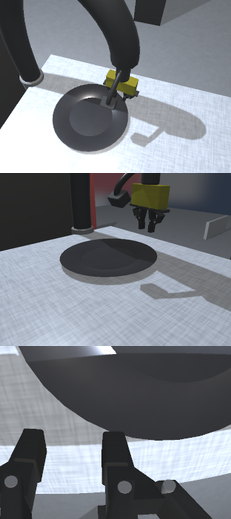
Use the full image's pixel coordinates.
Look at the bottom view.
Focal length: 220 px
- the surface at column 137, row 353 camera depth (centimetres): 15.8
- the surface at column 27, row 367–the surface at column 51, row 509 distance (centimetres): 173.7
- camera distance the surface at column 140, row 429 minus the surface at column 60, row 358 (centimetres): 5.0
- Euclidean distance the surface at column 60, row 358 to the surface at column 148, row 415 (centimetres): 8.8
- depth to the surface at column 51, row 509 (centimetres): 169.4
